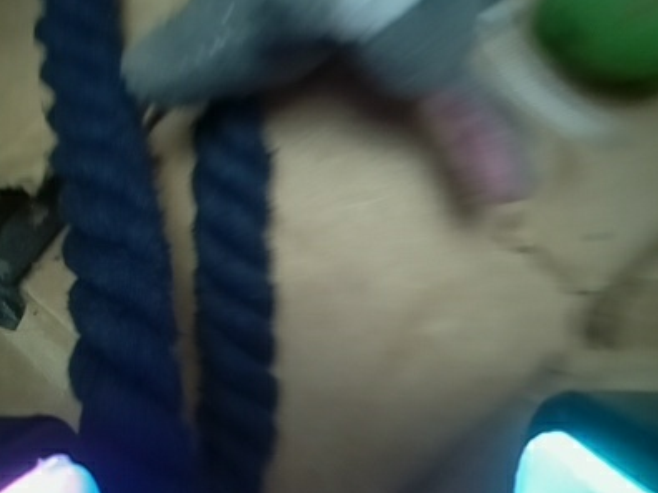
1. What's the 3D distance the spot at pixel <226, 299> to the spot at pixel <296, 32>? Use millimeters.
About 58 millimeters, straight-line.
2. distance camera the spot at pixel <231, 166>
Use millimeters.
About 114 millimeters from the camera.
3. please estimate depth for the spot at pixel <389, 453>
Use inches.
Its depth is about 5.1 inches.
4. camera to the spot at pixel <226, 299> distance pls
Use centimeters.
About 11.9 centimeters.
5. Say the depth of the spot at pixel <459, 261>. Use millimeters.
Roughly 132 millimeters.
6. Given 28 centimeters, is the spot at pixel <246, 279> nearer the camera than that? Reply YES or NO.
YES
